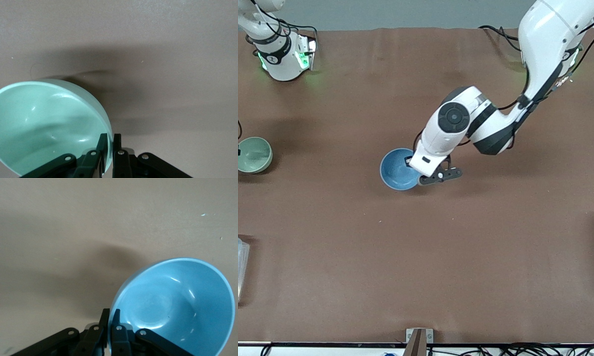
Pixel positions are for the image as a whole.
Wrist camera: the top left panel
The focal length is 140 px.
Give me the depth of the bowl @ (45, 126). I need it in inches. 7.5 in
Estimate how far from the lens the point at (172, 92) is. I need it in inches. 6.7 in
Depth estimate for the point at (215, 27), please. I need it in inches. 5.5 in
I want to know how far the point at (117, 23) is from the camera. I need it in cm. 14.5 cm
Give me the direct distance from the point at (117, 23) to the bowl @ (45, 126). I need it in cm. 15.8 cm
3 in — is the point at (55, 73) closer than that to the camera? no
